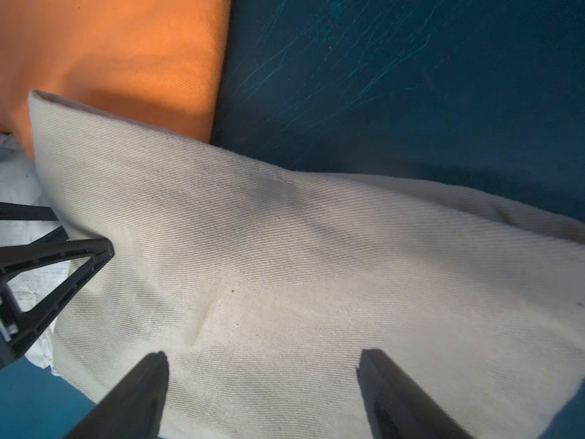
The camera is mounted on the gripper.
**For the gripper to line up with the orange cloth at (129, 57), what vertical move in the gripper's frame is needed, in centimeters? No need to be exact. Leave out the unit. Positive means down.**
-10

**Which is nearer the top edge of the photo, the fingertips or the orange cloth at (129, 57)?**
the orange cloth at (129, 57)

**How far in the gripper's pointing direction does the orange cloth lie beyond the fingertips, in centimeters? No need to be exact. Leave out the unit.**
14

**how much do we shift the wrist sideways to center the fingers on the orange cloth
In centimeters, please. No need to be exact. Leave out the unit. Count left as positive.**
+9

